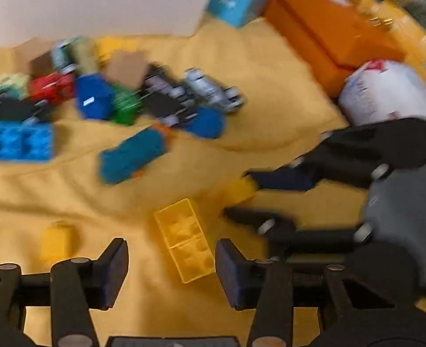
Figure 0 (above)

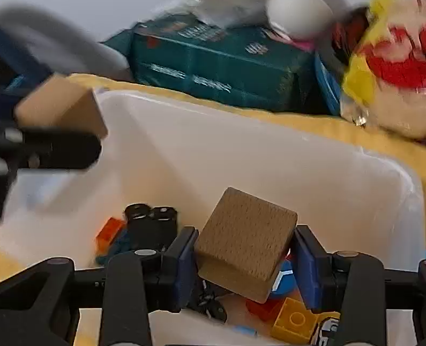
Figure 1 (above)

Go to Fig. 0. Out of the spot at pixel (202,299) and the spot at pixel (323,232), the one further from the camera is the spot at pixel (202,299).
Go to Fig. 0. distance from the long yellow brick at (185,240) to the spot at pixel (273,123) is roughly eighteen centimetres
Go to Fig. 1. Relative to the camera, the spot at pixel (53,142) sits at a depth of fifteen centimetres.
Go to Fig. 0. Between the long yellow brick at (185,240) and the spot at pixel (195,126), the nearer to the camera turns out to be the long yellow brick at (185,240).
